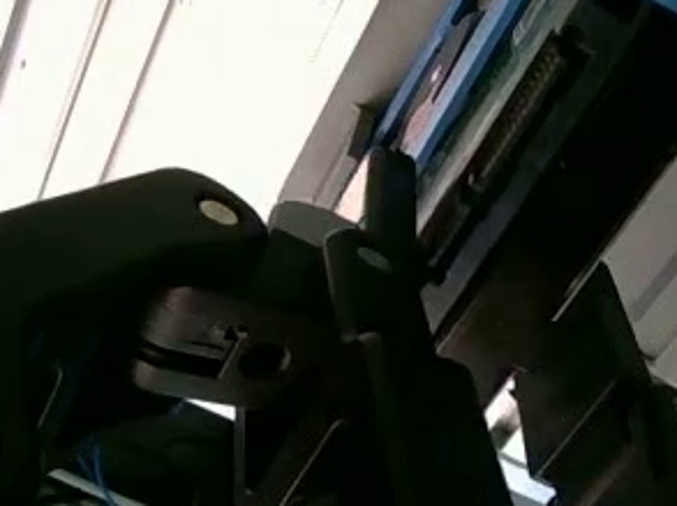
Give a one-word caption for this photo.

Gripper

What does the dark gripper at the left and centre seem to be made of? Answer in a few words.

Black plastic, perhaps with metal pins

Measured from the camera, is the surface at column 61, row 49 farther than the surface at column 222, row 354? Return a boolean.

true

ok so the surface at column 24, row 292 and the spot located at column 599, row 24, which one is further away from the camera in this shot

the spot located at column 599, row 24

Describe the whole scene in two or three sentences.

A dark jointed gripper fills much of the lower left and centre, with one of its fingers touching or overlapping a piece of equipment at the upper right. That equipment has blue edges and what looks like a circuit board with a long slot or connector. The background at the upper left is very bright and pale with a few thin slanted lines, while much of the lower part is in shadow.

